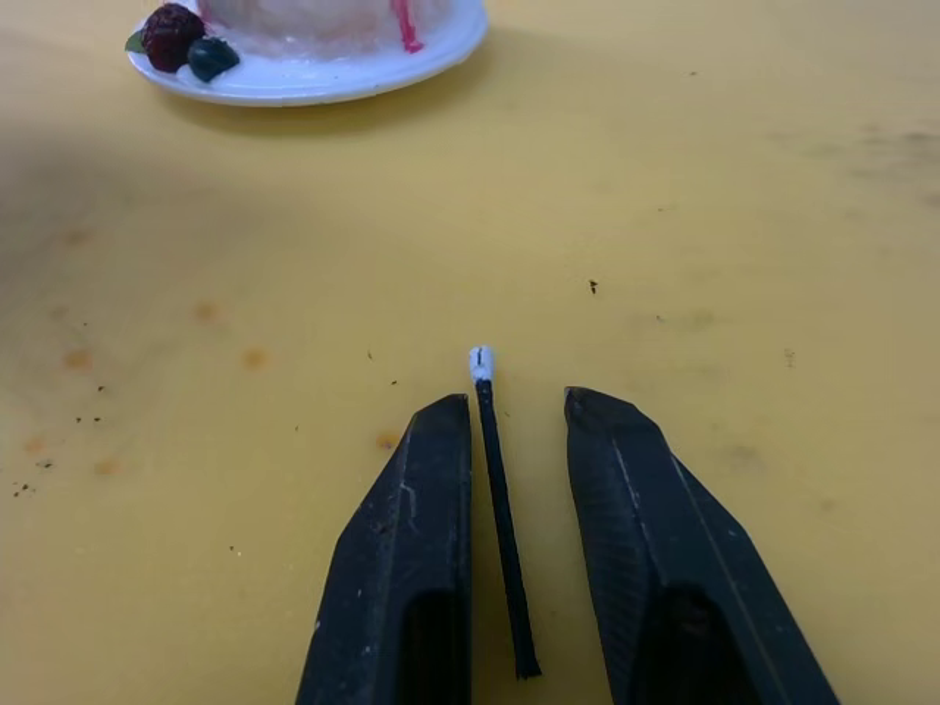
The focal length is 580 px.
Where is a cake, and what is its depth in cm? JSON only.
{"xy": [272, 28], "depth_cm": 17.1}
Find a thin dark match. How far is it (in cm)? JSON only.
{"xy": [481, 356], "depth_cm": 11.3}
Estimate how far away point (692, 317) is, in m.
0.12
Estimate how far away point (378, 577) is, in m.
0.06
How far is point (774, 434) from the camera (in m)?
0.10
